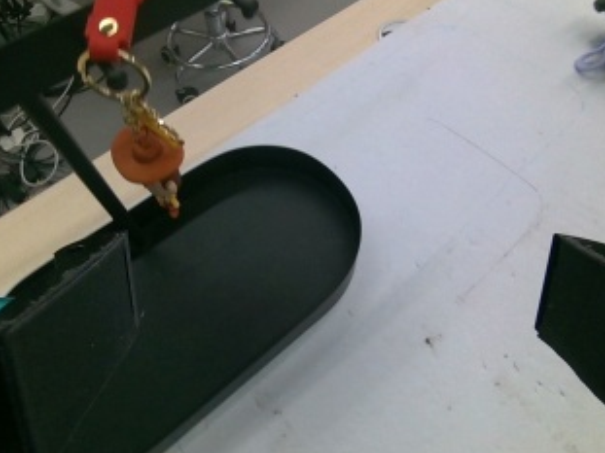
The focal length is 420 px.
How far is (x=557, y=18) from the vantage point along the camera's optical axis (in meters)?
0.47

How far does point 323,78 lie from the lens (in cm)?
43.0

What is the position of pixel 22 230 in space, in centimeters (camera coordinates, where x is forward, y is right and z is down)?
(36.7, -24.8, 0.3)

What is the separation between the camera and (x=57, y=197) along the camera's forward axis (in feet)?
1.27

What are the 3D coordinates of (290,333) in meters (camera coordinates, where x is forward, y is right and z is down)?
(0.276, -0.008, 0.070)

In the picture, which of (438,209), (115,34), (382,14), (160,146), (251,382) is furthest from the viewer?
(382,14)

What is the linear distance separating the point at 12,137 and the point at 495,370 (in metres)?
1.41

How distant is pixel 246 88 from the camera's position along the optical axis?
0.46 meters

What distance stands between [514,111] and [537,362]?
233 mm

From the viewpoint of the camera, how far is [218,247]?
337 millimetres

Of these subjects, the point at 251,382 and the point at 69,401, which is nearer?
the point at 69,401

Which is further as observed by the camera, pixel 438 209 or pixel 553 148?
pixel 553 148

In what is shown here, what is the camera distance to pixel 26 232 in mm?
366

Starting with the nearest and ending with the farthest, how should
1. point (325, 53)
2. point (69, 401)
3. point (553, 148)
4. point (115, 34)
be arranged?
point (69, 401), point (115, 34), point (553, 148), point (325, 53)

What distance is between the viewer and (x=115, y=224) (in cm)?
30.1

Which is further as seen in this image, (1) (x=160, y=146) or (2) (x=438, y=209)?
(2) (x=438, y=209)

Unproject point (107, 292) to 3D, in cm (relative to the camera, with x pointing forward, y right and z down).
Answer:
(7.9, -3.7, 1.3)

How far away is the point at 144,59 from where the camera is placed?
4.659 ft

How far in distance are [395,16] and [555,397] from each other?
1.434 ft

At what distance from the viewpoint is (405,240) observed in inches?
13.24

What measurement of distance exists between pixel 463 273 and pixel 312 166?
5.67 inches

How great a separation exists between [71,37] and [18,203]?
1.16 m

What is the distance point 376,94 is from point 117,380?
33.5 cm
